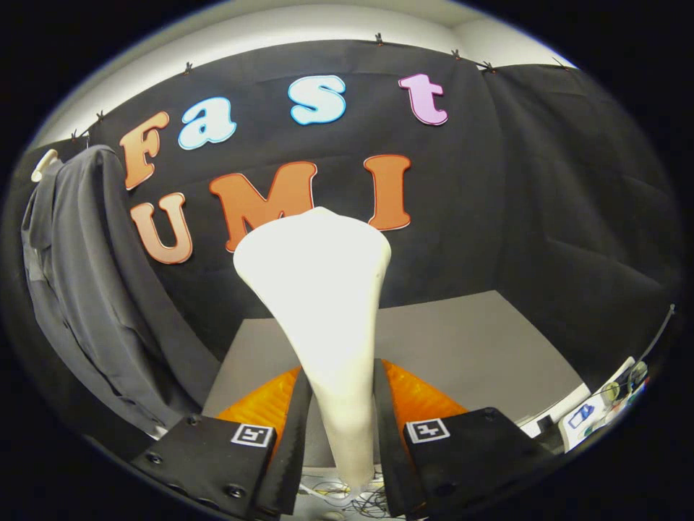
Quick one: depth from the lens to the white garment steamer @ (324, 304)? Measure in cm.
That's 12.5 cm.
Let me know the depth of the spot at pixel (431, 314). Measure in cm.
I'd estimate 44.0 cm.
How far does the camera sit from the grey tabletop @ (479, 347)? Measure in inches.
13.1 in.
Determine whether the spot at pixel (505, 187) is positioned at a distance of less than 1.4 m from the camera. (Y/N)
Y
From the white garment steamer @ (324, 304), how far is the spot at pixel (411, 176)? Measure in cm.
The distance is about 91.5 cm.
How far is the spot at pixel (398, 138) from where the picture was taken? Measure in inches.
Roughly 32.0 in from the viewpoint.
